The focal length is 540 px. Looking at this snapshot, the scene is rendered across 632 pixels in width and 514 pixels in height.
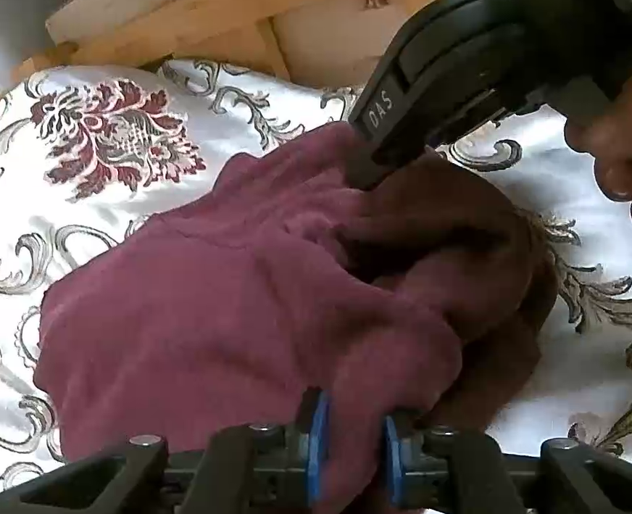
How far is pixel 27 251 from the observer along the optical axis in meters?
0.398

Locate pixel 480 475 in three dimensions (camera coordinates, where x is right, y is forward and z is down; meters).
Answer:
(0.027, 0.082, 0.036)

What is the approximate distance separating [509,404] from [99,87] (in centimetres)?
47.7

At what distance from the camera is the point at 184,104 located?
513mm

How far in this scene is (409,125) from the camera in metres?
0.165

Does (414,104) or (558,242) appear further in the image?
(558,242)

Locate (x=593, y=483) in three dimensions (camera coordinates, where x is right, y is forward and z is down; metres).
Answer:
(0.044, 0.074, 0.036)

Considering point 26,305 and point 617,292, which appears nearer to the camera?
point 617,292

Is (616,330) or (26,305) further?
(26,305)

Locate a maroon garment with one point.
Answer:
(240,299)

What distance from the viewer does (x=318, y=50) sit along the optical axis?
50.1 centimetres

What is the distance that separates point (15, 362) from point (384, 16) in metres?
0.415

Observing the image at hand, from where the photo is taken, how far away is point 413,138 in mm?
175

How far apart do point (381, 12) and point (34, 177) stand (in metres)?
0.343

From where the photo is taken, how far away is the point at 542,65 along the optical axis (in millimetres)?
140

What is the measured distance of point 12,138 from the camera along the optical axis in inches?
18.57

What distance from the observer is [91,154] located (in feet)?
1.457

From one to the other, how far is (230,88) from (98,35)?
25.2 centimetres
